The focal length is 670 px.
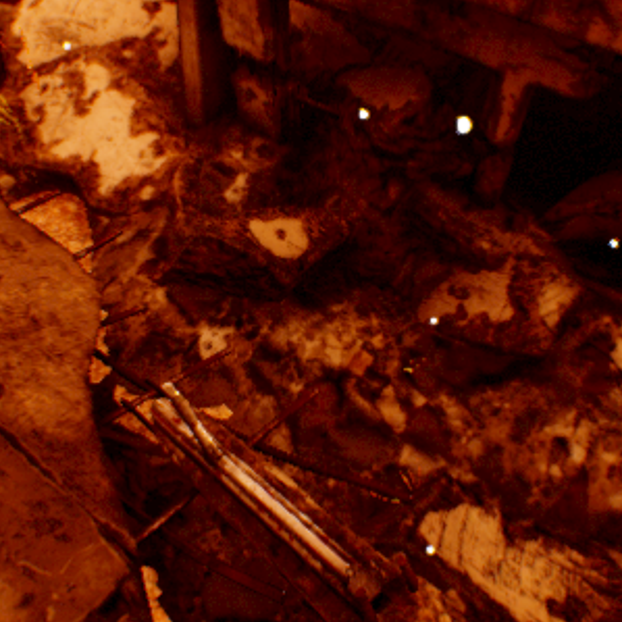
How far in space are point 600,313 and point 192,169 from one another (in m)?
2.64

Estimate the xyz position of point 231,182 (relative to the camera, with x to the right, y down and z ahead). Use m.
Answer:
(-0.52, -0.86, 4.36)

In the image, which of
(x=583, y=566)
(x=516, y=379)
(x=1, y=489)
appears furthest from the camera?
(x=516, y=379)

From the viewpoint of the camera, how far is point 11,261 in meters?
3.20

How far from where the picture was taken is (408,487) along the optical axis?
3.33 meters

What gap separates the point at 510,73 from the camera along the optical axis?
3.10m

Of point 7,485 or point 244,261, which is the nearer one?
point 7,485

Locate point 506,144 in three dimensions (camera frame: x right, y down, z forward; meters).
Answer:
(1.02, -0.88, 3.46)

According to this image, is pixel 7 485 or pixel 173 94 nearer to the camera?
pixel 7 485

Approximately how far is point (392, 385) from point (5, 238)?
218 centimetres

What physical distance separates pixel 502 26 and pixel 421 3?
421mm

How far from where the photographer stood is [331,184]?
14.0 feet

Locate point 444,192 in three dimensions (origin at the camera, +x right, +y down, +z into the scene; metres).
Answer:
(0.80, -0.72, 3.96)

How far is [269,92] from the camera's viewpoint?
13.8 feet

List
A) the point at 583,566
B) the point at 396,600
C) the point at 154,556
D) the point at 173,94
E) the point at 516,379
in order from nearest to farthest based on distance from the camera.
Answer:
the point at 396,600 < the point at 583,566 < the point at 154,556 < the point at 516,379 < the point at 173,94

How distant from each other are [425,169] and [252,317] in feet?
4.38

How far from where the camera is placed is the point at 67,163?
4682 millimetres

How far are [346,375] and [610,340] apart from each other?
1442mm

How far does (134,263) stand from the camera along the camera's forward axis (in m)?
4.14

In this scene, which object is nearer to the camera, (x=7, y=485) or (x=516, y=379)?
(x=7, y=485)

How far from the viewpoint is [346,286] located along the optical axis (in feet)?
13.8

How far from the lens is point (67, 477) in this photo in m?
2.31

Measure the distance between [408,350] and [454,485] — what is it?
1.01m
